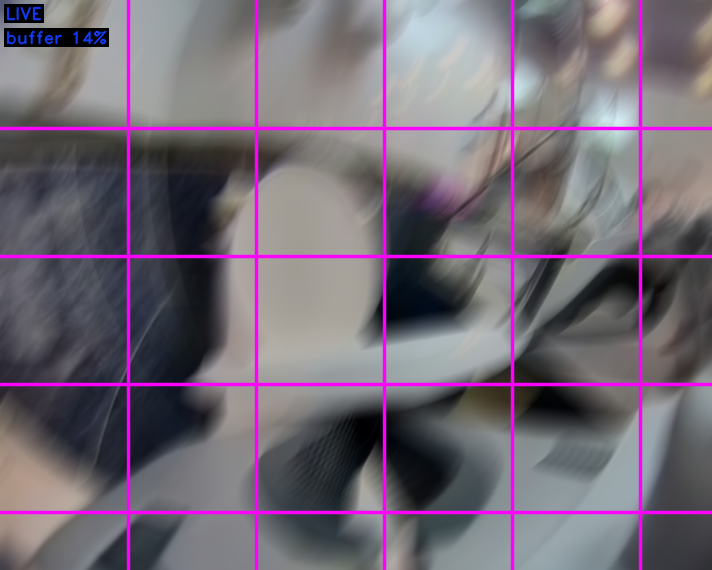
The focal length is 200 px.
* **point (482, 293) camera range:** 468 millimetres.
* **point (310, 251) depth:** 445 millimetres.
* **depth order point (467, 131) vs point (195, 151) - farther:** Point (467, 131).
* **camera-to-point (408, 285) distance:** 905 millimetres.
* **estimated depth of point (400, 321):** 999 millimetres.
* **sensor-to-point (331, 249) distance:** 462 millimetres.
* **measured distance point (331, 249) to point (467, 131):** 762 millimetres.
